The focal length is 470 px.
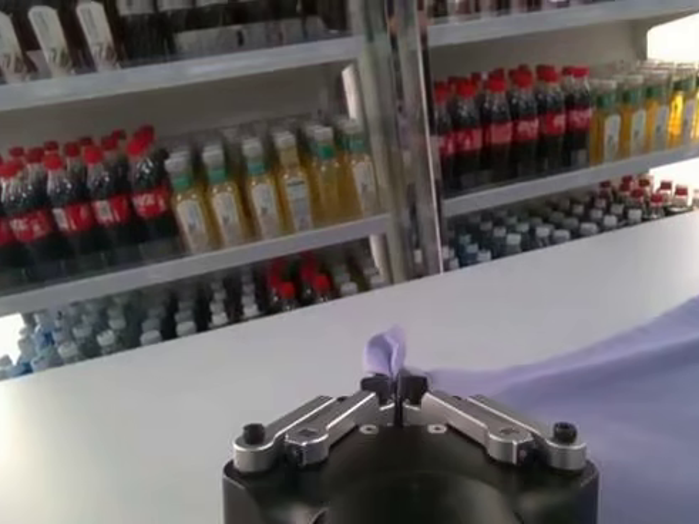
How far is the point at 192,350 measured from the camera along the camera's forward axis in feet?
1.408

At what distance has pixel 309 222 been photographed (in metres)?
0.995

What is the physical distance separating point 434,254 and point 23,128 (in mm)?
1004

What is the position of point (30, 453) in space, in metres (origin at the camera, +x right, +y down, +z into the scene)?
(-0.221, 0.133, 0.328)

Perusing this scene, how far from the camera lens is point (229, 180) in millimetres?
954

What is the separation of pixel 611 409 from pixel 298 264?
924 millimetres

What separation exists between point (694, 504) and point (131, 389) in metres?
0.381

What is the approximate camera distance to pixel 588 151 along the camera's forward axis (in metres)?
1.127

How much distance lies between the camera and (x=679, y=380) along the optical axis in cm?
28.6

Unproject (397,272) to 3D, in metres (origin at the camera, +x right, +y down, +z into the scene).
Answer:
(0.110, 0.024, 1.059)

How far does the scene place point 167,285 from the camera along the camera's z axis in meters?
1.186

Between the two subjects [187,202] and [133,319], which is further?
[133,319]

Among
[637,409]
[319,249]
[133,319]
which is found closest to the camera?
[637,409]

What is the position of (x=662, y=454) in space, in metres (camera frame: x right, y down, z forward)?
(0.167, 0.102, 0.241)

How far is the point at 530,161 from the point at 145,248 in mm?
863

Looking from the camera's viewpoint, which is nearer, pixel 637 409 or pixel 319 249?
pixel 637 409

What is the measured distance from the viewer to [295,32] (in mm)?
925

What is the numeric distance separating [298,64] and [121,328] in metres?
0.663

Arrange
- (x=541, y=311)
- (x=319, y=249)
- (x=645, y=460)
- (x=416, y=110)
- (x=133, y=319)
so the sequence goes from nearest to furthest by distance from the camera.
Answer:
1. (x=645, y=460)
2. (x=541, y=311)
3. (x=416, y=110)
4. (x=133, y=319)
5. (x=319, y=249)

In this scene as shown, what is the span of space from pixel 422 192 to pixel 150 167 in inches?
20.54

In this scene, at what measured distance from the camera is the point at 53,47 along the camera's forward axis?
835mm

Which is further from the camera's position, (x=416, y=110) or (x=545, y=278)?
(x=416, y=110)

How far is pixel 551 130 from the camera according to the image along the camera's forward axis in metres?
1.068
